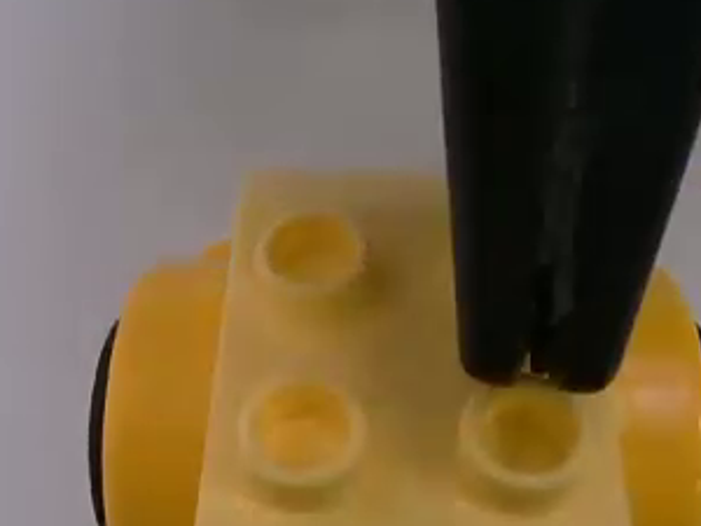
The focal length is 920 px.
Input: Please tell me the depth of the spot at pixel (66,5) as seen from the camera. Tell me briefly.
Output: About 16.6 cm from the camera.
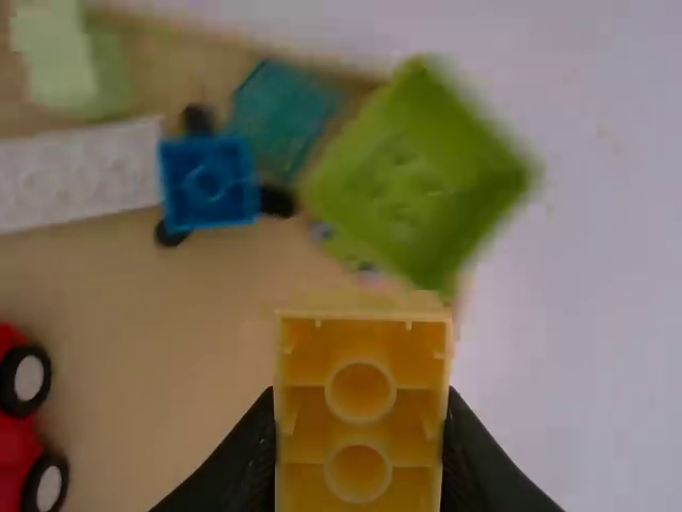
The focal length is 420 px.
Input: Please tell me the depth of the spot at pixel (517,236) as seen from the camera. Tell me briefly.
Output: About 20.7 cm from the camera.
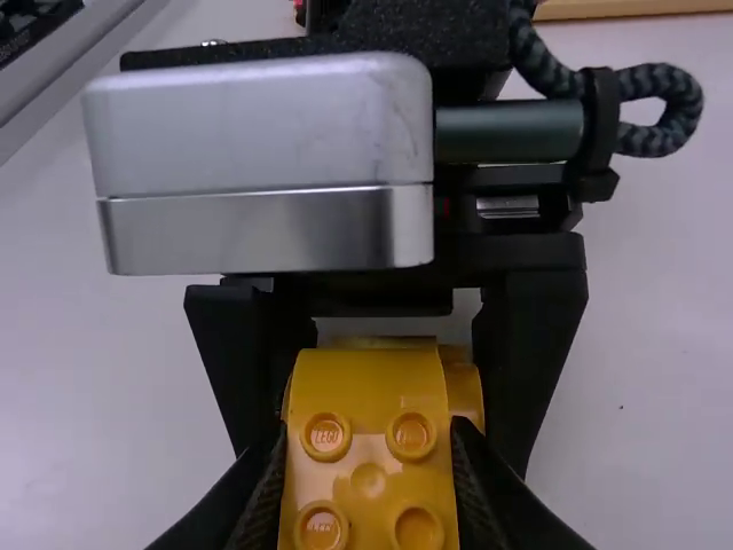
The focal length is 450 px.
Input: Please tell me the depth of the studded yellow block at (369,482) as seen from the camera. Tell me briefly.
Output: About 8.7 cm from the camera.
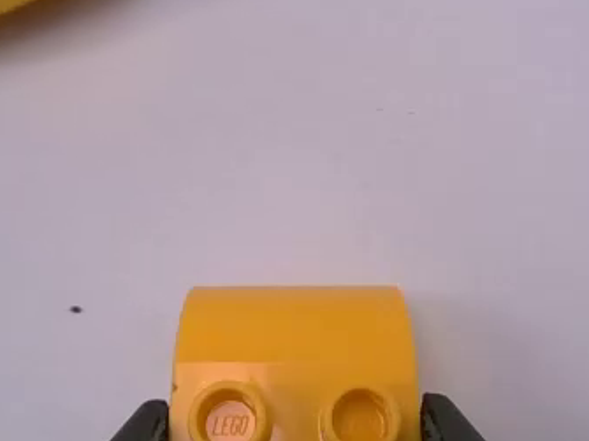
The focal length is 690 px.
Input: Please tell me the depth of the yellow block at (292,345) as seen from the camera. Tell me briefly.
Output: About 9.4 cm from the camera.
